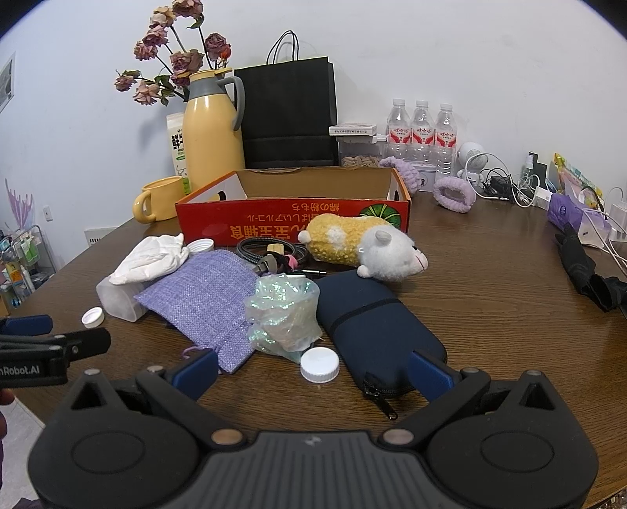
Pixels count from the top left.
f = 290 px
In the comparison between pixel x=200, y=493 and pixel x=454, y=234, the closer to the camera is pixel x=200, y=493.
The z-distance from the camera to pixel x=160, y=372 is 8.8 cm.
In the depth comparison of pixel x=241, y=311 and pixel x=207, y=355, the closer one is pixel x=207, y=355.
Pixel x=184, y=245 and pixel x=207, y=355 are 34.7 cm apart.
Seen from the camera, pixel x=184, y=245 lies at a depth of 41.3 cm.
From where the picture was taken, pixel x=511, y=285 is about 29.1 cm away.
